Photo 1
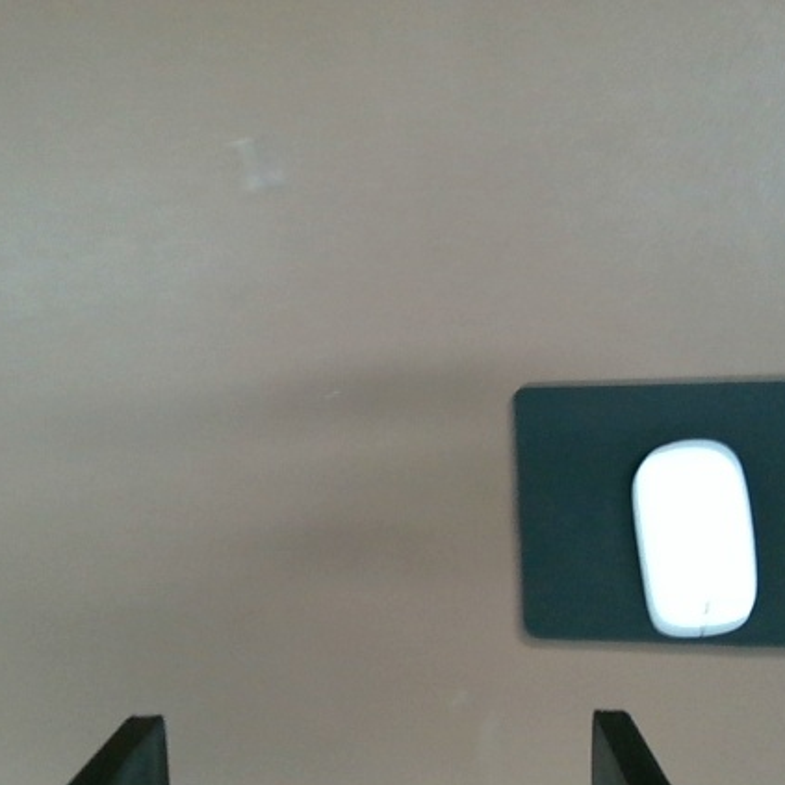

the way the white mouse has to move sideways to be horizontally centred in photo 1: left.
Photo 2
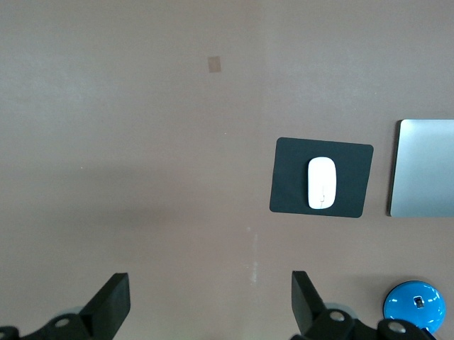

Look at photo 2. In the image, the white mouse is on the right.
